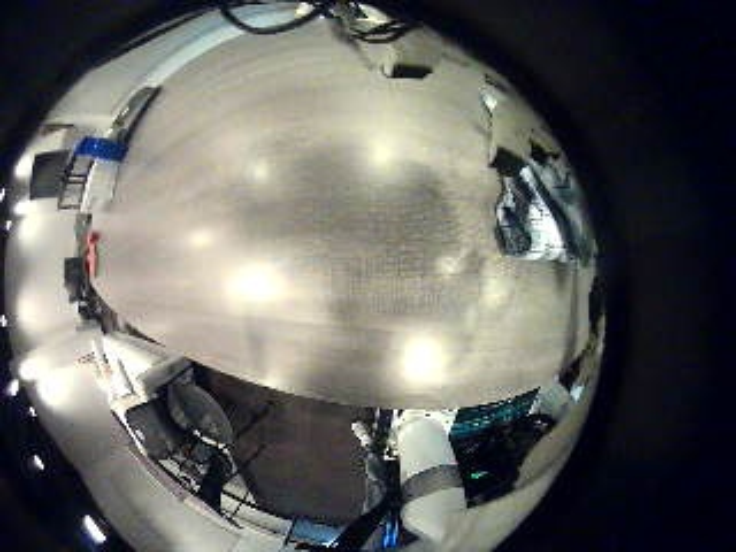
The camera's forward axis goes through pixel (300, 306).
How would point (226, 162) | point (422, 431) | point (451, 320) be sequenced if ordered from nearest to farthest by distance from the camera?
point (451, 320) < point (226, 162) < point (422, 431)

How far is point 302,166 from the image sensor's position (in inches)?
6.03

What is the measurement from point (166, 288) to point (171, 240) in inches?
3.30

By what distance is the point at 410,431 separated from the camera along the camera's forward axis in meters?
0.220

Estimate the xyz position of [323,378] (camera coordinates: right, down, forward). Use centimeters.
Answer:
(2.8, 8.6, 19.5)

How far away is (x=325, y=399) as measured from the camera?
0.657ft

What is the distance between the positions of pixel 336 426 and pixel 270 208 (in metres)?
1.411

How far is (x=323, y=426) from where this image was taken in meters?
1.143

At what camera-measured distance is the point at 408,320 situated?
154 mm

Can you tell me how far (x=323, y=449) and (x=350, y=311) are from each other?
162.5cm

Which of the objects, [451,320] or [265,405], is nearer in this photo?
[451,320]

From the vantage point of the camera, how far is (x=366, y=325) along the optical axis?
16.8cm

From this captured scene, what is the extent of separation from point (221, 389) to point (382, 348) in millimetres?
1625

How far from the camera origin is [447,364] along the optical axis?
5.77 inches

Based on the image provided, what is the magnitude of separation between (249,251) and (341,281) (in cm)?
11.0

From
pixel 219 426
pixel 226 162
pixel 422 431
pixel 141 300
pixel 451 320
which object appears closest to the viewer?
pixel 451 320

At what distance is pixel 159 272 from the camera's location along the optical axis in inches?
10.00

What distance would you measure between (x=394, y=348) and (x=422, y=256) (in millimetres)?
96

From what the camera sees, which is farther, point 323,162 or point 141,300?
point 141,300

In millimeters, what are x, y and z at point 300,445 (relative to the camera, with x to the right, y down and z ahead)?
(2, 1238, 1268)

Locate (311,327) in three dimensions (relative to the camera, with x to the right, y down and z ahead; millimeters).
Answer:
(13, 24, 186)

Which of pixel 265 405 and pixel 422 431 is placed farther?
pixel 265 405

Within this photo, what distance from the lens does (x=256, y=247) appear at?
188 mm
